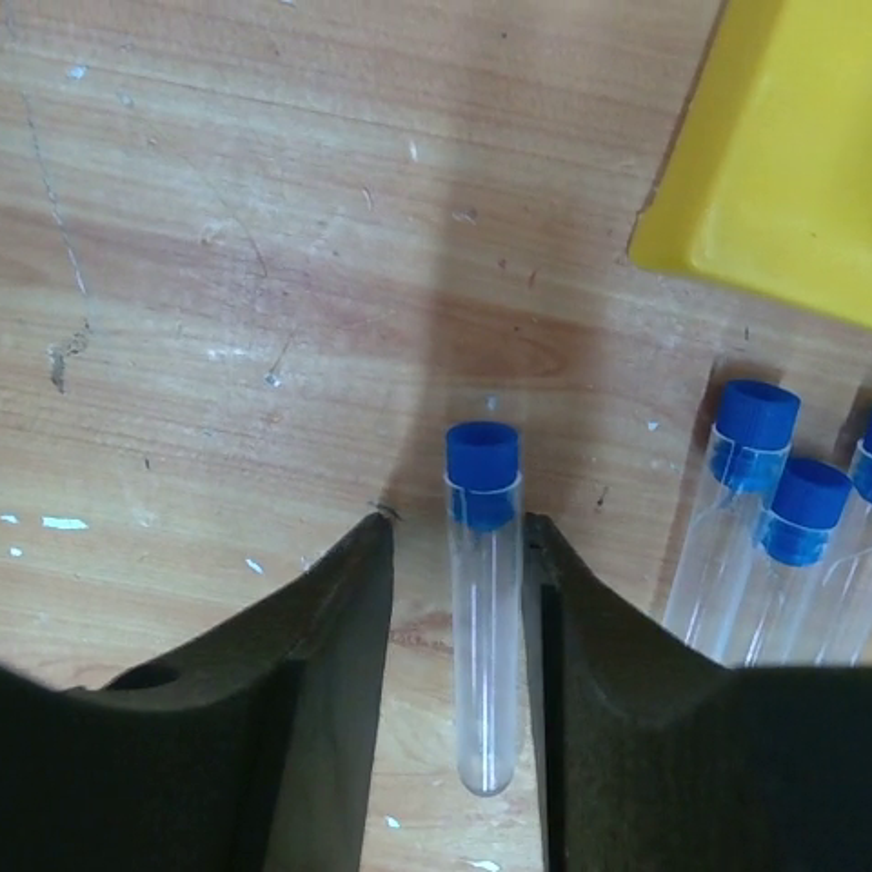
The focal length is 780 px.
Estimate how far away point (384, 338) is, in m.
0.14
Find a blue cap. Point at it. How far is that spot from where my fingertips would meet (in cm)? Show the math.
Where the fingertips would meet: pixel (457, 534), depth ≈ 14.9 cm
Blue cap: pixel (482, 440), depth ≈ 13.6 cm
Ahead = object depth - fingertip depth = 13.6 - 14.9 = -1.3 cm
Right of the fingertips ≈ 0.5 cm
Down from the fingertips ≈ -1.8 cm
Total distance = √(ahead² + right² + down²) = √((-1.3)² + 0.5² + (-1.8)²) = 2.3 cm
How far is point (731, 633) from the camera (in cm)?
15.5
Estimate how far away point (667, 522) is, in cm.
14.9
